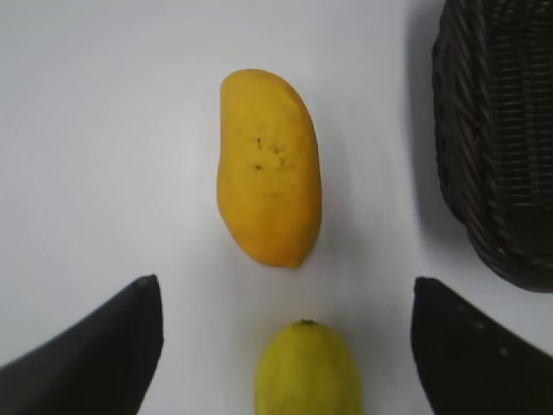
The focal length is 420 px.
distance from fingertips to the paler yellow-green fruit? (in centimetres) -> Approximately 10.7 centimeters.
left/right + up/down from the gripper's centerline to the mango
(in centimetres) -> Left: 0.8 centimeters and up: 0.9 centimeters.
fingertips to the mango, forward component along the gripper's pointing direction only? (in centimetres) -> Approximately 11.4 centimeters.
